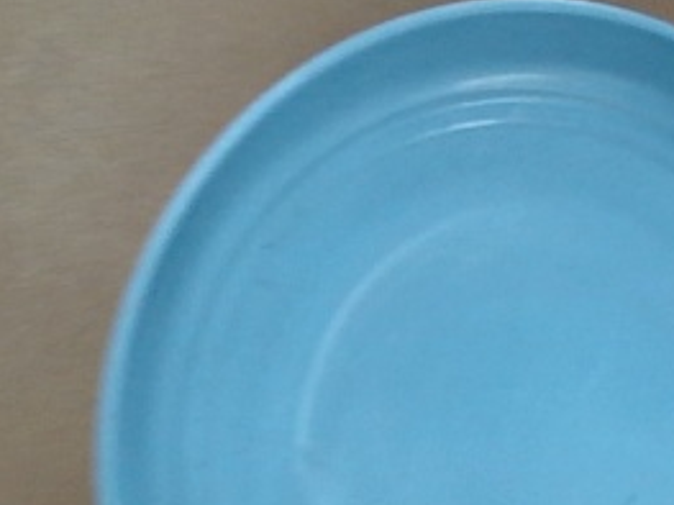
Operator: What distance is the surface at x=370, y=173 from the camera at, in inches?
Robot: approximately 8.9 in
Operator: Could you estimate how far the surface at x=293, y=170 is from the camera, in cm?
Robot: approximately 21.7 cm
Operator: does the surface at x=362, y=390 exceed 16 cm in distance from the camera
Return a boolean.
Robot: true
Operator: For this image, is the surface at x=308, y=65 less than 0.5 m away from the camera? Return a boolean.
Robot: true
